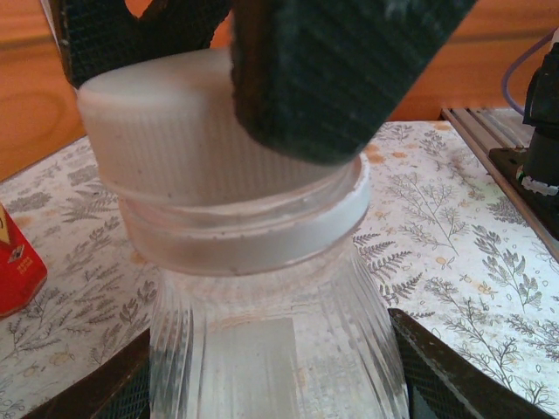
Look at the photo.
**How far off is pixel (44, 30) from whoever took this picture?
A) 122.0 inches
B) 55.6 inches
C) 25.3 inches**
C

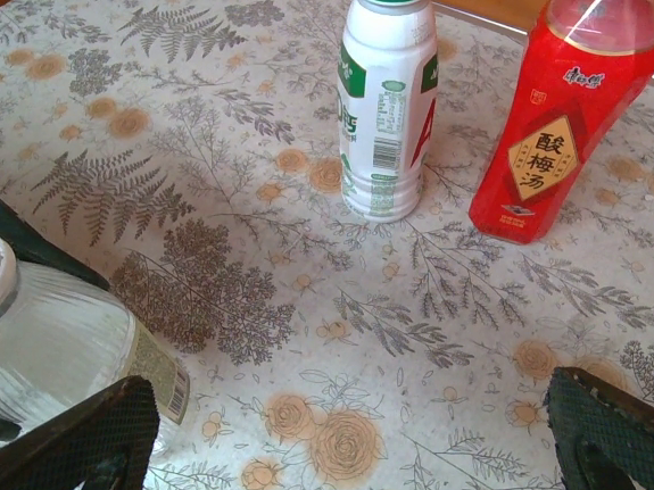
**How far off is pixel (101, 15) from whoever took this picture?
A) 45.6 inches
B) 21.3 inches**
B

